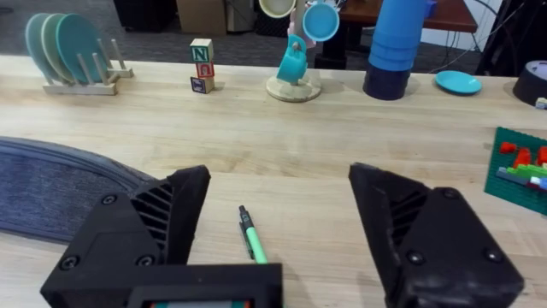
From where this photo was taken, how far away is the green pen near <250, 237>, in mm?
322
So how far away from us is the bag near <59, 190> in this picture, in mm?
299
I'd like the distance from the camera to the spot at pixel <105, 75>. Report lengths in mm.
570
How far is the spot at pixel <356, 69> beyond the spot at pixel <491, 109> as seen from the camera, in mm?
1944
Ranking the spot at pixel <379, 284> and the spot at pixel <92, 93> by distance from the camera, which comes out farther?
spot at pixel <92, 93>
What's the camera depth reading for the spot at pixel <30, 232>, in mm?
317
